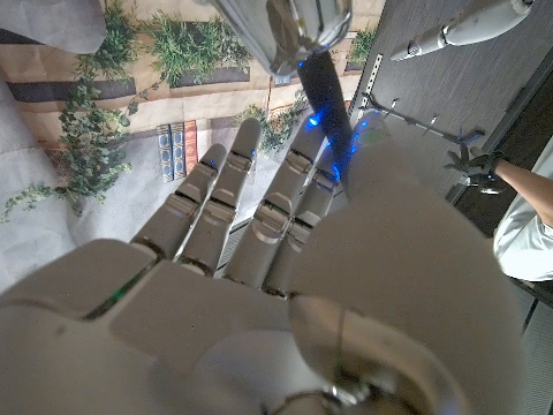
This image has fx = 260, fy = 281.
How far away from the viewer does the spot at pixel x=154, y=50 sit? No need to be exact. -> 481 mm
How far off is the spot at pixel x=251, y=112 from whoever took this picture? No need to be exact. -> 709 mm
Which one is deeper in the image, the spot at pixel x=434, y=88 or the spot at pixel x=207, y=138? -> the spot at pixel x=434, y=88
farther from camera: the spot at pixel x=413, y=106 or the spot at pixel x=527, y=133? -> the spot at pixel x=413, y=106
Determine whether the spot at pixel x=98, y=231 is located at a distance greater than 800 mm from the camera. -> no
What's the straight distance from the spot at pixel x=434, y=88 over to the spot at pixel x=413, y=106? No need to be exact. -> 163 mm
